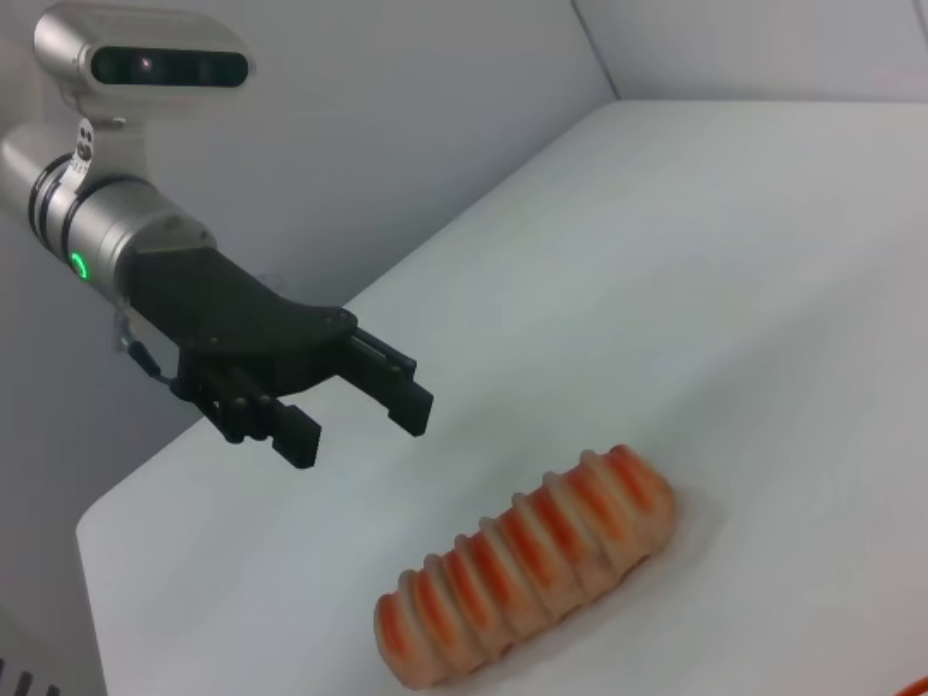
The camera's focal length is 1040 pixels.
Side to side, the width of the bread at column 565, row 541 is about 0.053 m.
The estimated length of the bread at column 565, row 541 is 0.140 m.
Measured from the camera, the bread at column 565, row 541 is 0.432 m away.
